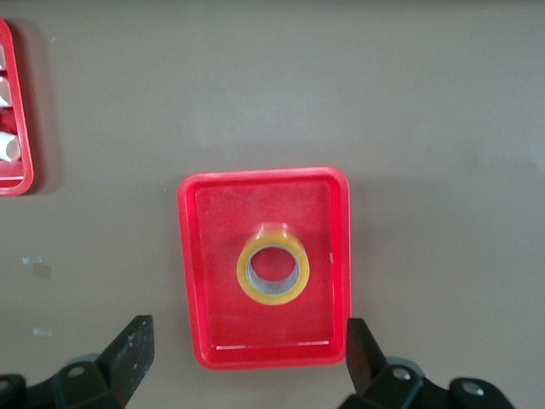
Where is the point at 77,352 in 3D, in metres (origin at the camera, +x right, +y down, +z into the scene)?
(-0.352, 0.262, 0.583)

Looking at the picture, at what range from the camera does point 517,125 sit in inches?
20.33

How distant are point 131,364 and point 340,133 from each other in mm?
458

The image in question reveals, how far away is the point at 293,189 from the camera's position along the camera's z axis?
0.534 m

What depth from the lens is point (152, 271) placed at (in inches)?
21.99

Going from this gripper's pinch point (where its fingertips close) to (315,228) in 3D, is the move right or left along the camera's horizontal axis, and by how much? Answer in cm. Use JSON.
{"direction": "right", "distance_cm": 7.8}

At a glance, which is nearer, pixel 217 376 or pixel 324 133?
pixel 324 133

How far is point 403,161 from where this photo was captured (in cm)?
52.6

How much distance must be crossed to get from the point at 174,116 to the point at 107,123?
0.107m

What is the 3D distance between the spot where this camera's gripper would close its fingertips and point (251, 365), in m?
0.445

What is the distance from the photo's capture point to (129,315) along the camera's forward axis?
1.875 ft

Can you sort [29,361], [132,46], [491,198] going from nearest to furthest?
[132,46] < [491,198] < [29,361]

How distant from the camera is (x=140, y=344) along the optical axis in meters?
0.136

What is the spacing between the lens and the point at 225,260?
21.85 inches

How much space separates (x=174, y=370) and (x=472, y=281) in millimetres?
545

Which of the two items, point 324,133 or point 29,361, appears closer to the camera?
point 324,133

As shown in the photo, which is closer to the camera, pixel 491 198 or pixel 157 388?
pixel 491 198

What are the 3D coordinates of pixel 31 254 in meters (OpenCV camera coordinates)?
(-0.412, 0.082, 0.554)

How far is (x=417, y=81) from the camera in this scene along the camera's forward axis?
0.506 metres

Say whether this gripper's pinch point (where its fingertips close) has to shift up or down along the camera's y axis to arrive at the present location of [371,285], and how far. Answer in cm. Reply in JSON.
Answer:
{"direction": "down", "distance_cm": 7.7}

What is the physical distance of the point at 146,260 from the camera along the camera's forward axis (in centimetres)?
55.5

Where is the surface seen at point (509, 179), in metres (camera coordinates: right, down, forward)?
(0.382, -0.043, 0.530)

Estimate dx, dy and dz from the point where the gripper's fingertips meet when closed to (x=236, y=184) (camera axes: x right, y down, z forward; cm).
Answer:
(-5.1, -9.4, 36.5)

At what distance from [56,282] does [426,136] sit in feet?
2.173

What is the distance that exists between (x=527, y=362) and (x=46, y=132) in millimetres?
908

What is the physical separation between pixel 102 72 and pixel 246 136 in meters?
0.243

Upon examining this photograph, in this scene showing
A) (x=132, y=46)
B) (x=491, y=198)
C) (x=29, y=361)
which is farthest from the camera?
(x=29, y=361)
